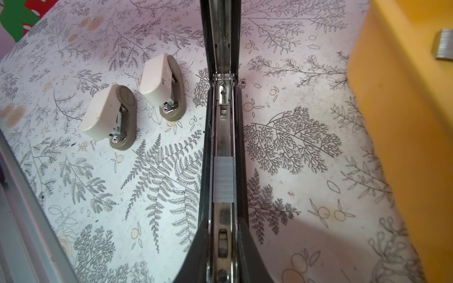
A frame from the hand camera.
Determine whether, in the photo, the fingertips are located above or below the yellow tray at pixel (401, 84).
below

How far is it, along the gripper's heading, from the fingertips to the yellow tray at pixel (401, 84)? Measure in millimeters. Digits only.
11

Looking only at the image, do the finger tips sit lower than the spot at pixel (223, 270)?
no

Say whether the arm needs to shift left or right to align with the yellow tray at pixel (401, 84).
right

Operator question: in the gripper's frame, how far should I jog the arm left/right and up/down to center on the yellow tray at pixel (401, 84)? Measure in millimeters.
right by 80, up by 76

